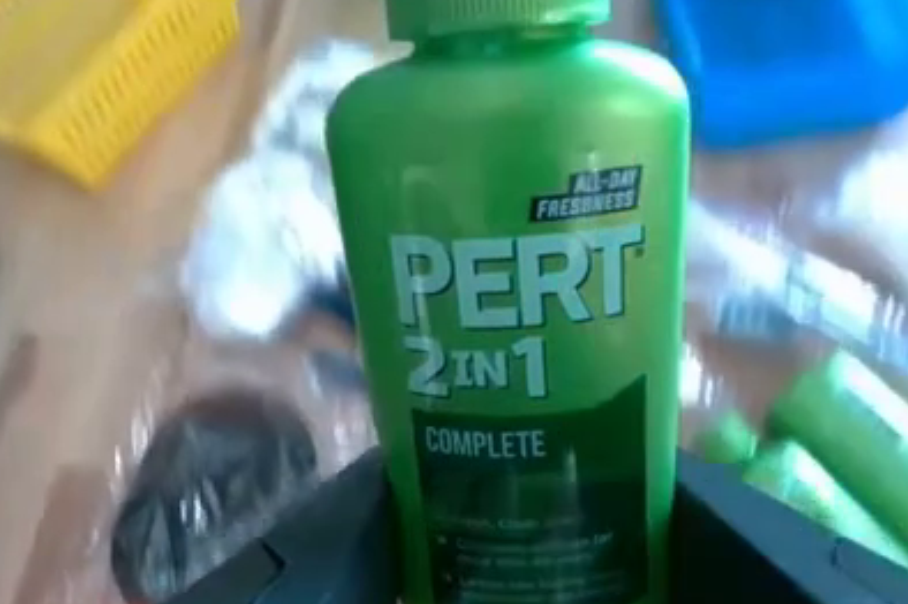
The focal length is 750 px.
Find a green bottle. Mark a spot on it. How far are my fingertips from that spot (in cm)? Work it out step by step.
Where the fingertips would meet: pixel (534, 471), depth ≈ 10.9 cm
Green bottle: pixel (510, 137), depth ≈ 7.0 cm
Forward = object depth − fingertip depth = 7.0 − 10.9 = -3.9 cm
Right of the fingertips ≈ -0.6 cm
Down from the fingertips ≈ -3.8 cm
Distance = √(forward² + right² + down²) = √((-3.9)² + (-0.6)² + (-3.8)²) = 5.5 cm
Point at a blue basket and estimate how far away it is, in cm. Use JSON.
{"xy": [823, 19], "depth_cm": 35.9}
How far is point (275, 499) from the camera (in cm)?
29.0
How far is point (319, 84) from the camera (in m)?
0.36
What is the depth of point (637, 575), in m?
0.09
